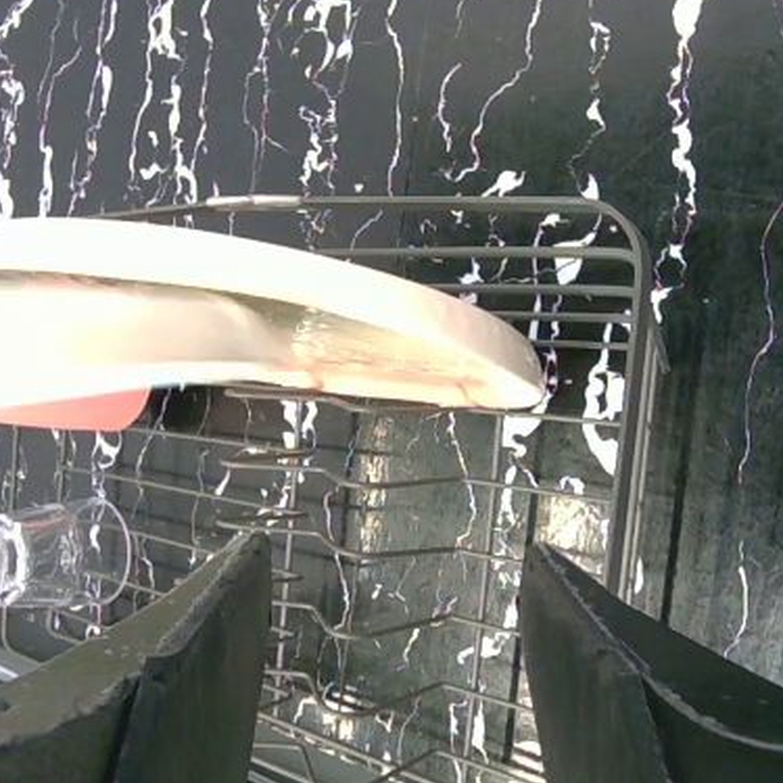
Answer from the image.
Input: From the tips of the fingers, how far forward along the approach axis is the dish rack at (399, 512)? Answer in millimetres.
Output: Approx. 151 millimetres
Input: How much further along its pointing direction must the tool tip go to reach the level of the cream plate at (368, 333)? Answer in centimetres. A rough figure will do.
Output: Approx. 8 centimetres
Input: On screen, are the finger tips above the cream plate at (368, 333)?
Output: No
